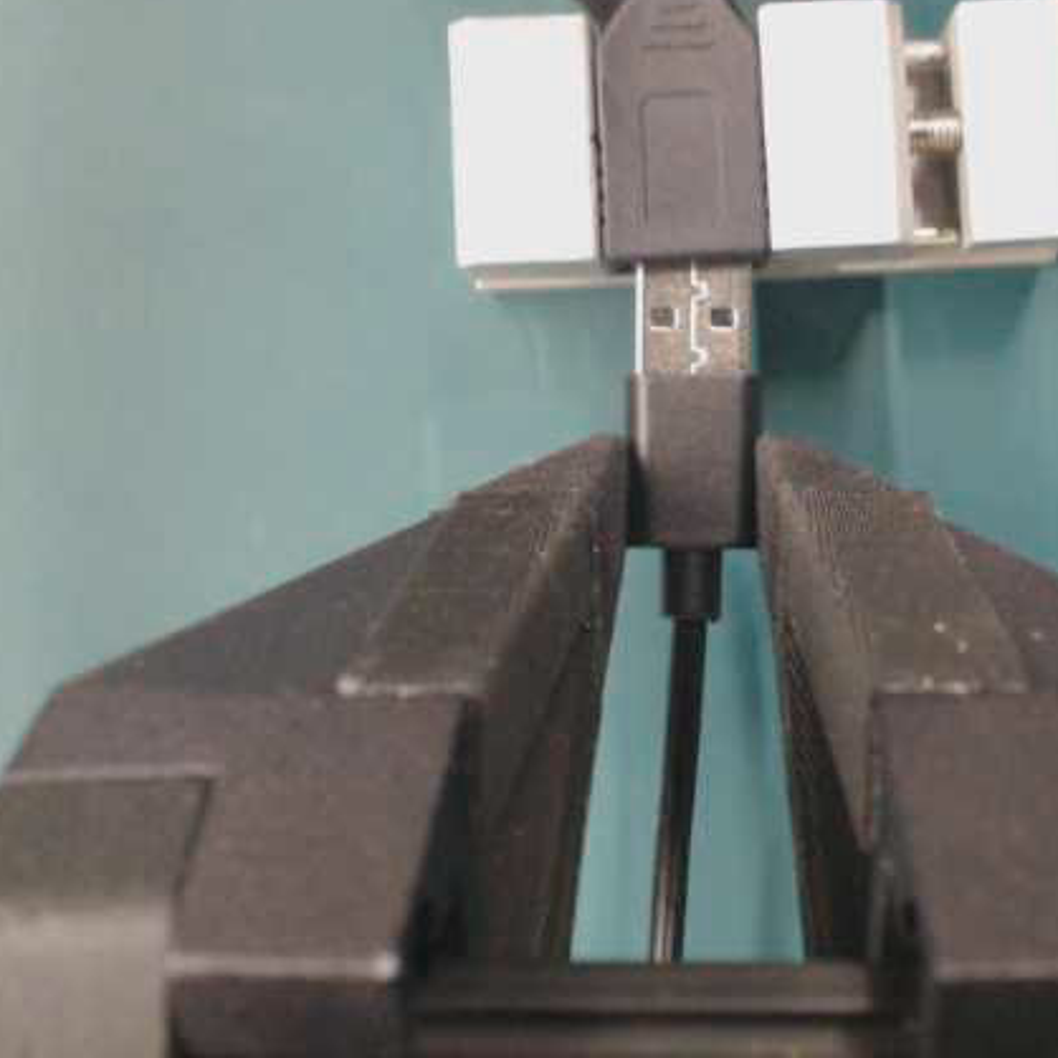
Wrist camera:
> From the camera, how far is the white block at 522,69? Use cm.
15.5 centimeters
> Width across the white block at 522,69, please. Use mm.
14 millimeters
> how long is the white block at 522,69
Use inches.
1.0 inches
